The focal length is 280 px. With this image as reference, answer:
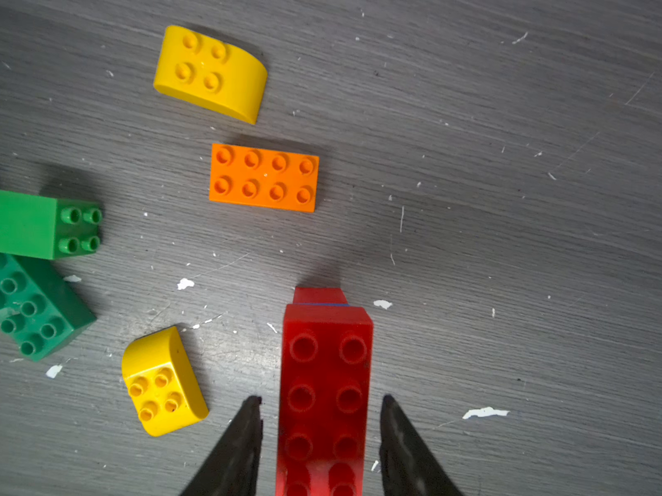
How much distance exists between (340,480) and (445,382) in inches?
5.36

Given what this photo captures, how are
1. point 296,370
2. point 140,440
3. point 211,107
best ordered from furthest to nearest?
point 140,440 > point 211,107 > point 296,370

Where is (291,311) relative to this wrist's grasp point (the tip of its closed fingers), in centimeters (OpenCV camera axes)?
(-1.2, -3.1, 0.1)

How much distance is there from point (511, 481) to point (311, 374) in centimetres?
22.0

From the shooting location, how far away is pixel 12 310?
16.1 centimetres

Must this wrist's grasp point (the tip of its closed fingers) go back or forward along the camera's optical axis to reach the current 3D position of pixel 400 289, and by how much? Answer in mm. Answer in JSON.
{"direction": "forward", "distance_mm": 95}

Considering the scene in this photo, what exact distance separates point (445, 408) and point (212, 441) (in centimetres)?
16.6

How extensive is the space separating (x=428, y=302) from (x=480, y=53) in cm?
15.5

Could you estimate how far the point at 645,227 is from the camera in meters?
0.196

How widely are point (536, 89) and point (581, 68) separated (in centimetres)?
3.2

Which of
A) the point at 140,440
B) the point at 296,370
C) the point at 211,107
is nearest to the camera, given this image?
the point at 296,370

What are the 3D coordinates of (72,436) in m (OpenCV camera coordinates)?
(-0.178, 0.121, 0.186)

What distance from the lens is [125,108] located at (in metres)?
0.172

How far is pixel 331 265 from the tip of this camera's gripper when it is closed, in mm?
100

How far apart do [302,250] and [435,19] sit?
0.161 metres

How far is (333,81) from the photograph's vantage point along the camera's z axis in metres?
0.178

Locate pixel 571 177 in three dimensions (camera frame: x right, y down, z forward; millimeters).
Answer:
(161, -44, 191)

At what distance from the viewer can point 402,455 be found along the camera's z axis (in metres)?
0.070

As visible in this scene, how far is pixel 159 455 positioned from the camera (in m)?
0.191

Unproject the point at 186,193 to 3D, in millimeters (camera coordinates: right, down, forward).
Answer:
(-93, -33, 178)

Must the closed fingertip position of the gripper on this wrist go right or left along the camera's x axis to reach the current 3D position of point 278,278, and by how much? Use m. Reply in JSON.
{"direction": "left", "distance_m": 0.034}

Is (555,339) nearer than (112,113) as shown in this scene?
No

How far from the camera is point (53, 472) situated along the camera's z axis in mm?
187

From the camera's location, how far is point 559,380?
0.201m

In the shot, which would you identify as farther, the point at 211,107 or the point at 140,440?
the point at 140,440

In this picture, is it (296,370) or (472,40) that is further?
(472,40)

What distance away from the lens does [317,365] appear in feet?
0.288
